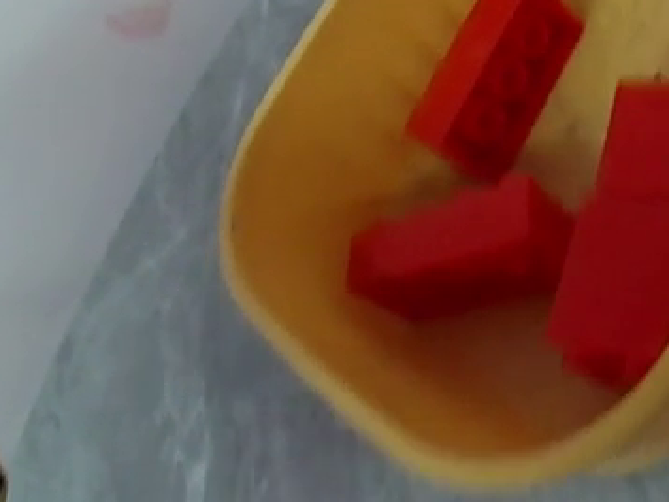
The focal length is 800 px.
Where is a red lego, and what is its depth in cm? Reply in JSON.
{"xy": [479, 106], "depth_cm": 24.3}
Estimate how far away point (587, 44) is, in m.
0.257
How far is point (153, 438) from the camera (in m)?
0.327
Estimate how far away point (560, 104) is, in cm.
25.4
